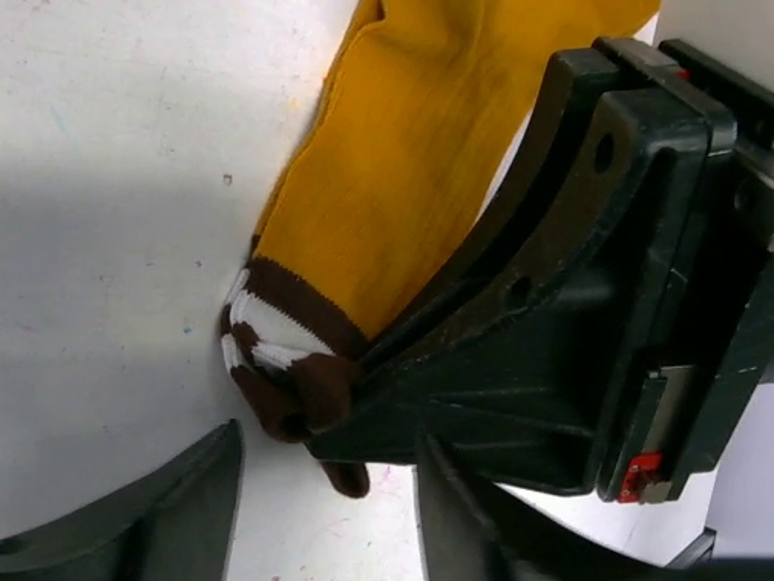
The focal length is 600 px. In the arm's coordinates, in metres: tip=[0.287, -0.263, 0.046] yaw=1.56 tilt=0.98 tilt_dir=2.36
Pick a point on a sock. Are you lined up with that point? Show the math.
Sock: at (432, 82)
Spot straight below the gripper: (309, 435)
Error right in the picture ≈ 0.068 m
Error up in the picture ≈ 0.097 m
Picture right, in the arm's axes = (cos(yaw), sin(yaw)) = (cos(1.56), sin(1.56)) = (0.011, 1.000)
Picture up, in the arm's axes = (-sin(yaw), cos(yaw)) = (-1.000, 0.011)
Move = error right · picture right + error up · picture up = 0.068 · (0.011, 1.000) + 0.097 · (-1.000, 0.011) = (-0.096, 0.069) m
New position = tip + move = (0.287, -0.263) + (-0.096, 0.069) = (0.191, -0.194) m
Distance to move = √((-0.096)² + 0.069²) = 0.118 m
Lined up (within 0.02 m)? 0.118 ≥ 0.02, so no
